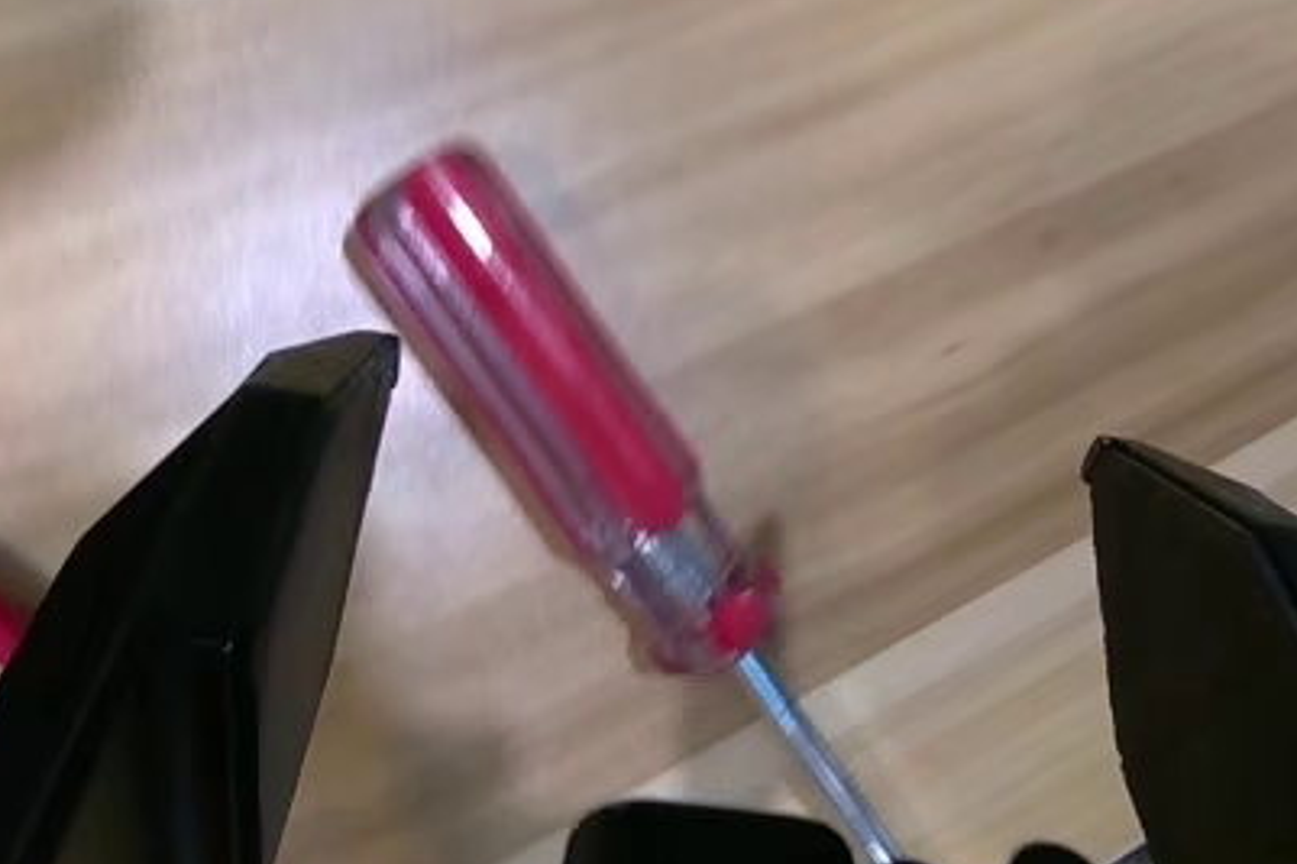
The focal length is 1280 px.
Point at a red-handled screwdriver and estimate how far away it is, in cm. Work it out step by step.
Position in the image: (447, 247)
Edge pixels: (580, 563), (699, 481)
Span in pixels = sqrt((699 - 580)^2 + (563 - 481)^2) = 145 px
Actual span: about 2.2 cm
Distance = focal length * actual span / span in pixels = 1280 * 2.2 / 145 = 19.4 cm
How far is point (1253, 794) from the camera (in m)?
0.091
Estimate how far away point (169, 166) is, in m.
0.187
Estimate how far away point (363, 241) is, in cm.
18.8
